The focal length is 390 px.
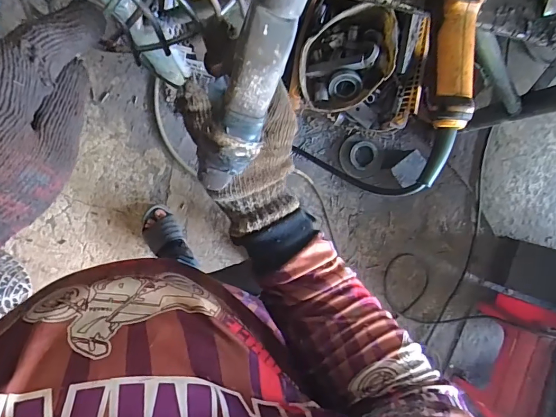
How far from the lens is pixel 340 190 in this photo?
48.72 inches

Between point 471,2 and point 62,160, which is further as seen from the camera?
point 471,2

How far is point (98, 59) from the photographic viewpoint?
1158mm

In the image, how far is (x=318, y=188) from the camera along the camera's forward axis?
4.016 feet

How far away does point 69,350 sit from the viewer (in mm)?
236

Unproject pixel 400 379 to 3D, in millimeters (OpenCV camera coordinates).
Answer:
(93, 129, 299)

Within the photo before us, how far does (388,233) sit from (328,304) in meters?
0.971

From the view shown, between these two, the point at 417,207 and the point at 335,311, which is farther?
the point at 417,207

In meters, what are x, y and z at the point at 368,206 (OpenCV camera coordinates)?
(0.286, -0.006, 1.239)

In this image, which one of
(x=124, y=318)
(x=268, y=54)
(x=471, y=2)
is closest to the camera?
(x=268, y=54)

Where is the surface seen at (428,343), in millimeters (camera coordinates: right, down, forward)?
(491, 441, 1289)

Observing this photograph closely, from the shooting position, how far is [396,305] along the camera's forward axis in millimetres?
1254

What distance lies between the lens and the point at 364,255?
1.253 metres

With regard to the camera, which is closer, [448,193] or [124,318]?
[124,318]

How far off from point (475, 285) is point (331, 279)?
3.655 feet

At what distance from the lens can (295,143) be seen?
4.013ft

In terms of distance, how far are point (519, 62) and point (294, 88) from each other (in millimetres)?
706

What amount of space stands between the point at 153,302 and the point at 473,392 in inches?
50.05

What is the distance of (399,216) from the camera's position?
48.48 inches

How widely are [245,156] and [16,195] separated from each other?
0.397 feet

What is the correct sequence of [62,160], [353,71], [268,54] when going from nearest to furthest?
[268,54], [62,160], [353,71]

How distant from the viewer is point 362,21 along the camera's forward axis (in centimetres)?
99.1

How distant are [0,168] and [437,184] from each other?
1241 mm
